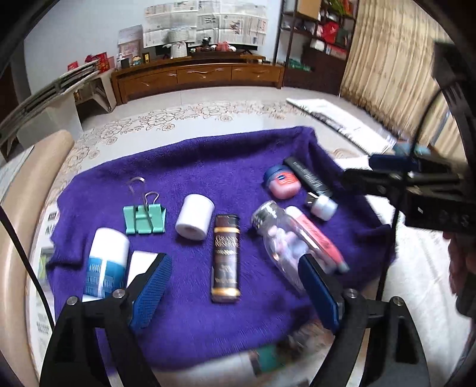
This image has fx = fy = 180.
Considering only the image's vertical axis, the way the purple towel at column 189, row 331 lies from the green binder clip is down.
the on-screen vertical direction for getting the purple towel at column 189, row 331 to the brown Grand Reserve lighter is up
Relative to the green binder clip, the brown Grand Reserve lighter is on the right in the image.
